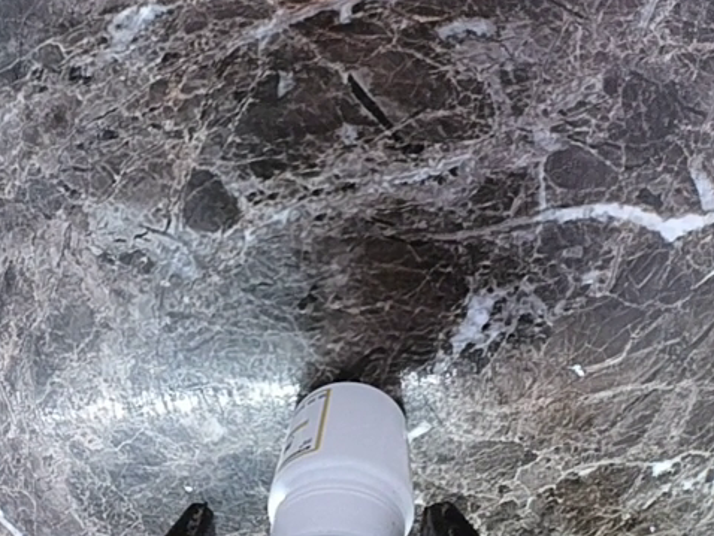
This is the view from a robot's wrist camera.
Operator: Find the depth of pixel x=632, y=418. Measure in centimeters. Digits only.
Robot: 14.4
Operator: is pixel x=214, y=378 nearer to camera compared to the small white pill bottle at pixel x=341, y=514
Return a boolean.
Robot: false
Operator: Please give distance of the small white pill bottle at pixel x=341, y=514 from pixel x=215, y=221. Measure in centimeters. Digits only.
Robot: 8.0
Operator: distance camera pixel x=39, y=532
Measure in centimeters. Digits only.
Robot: 16.3
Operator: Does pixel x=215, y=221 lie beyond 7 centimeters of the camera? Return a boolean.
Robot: true
